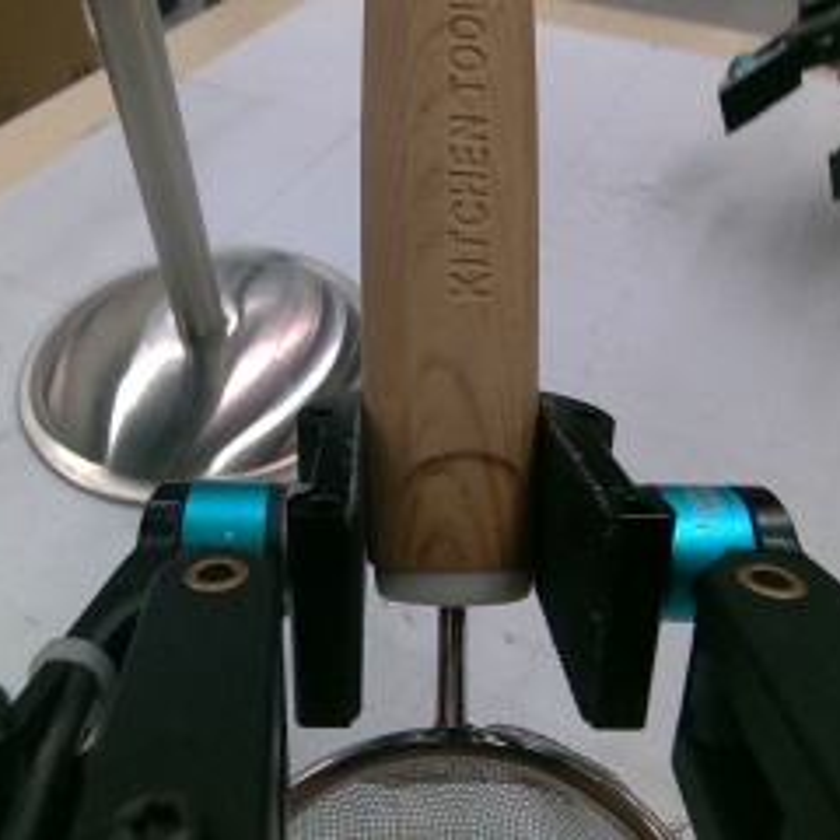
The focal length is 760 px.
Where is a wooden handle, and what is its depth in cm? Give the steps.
Pixel: (449, 281)
Edge pixels: (365, 302), (537, 302)
Span in the image = 537 - 365 = 172 px
Real span ≈ 2.0 cm
Depth = focal length * real span / span in the image = 760 * 2.0 / 172 = 8.8 cm
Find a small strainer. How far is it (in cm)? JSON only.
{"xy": [453, 778], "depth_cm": 9.7}
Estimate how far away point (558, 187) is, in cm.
39.9
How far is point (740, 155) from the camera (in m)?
0.421
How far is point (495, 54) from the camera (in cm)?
8.6
